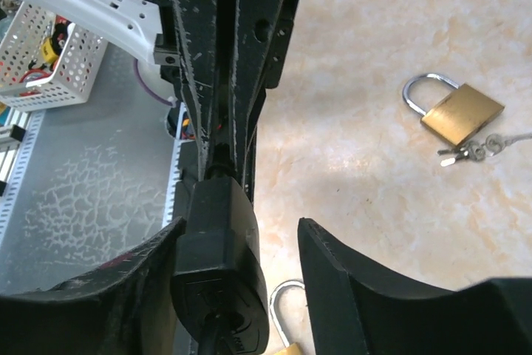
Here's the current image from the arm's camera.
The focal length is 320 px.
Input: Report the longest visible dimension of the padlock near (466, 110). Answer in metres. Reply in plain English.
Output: around 0.103m
